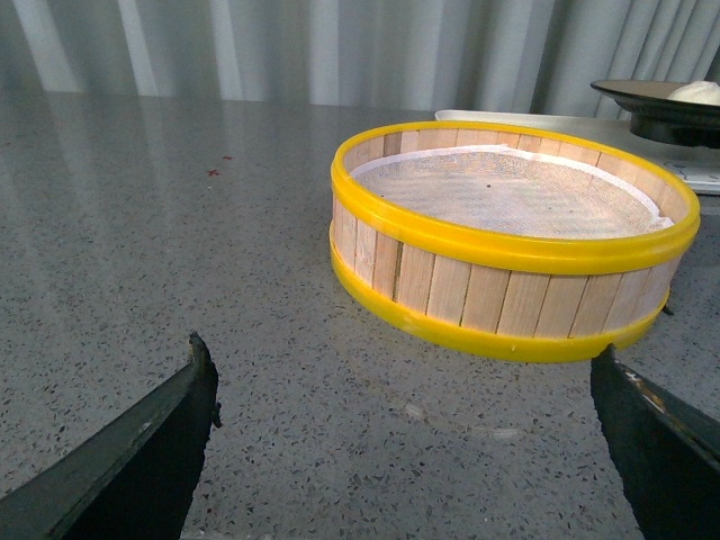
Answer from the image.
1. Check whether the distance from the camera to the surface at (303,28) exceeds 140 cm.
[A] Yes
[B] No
B
